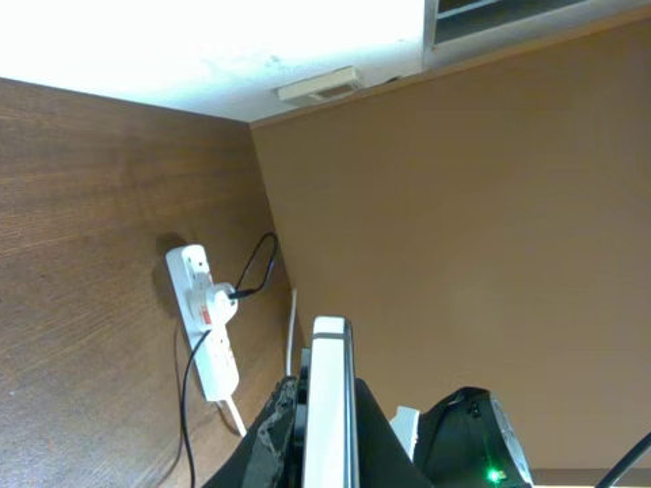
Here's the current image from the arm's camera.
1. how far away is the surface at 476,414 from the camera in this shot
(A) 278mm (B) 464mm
A
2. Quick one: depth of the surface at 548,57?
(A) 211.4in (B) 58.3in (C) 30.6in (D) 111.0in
C
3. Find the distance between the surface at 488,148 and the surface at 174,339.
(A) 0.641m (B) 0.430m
A
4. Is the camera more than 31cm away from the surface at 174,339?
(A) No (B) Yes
B
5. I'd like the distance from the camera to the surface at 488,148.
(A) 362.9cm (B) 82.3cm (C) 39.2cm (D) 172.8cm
B
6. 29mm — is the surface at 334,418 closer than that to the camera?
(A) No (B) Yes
A
